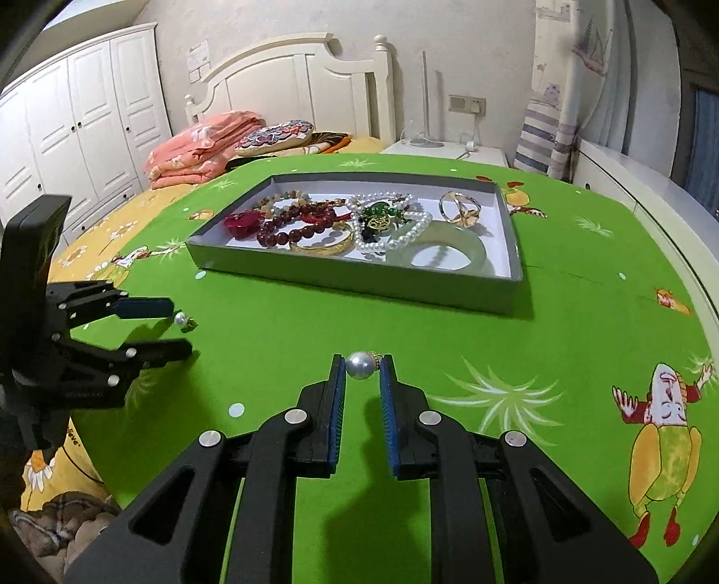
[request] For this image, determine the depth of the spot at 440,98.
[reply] Around 101.5cm.
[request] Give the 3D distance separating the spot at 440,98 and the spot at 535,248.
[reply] Looks like 120.2cm.
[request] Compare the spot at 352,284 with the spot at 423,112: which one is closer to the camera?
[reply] The spot at 352,284 is in front.
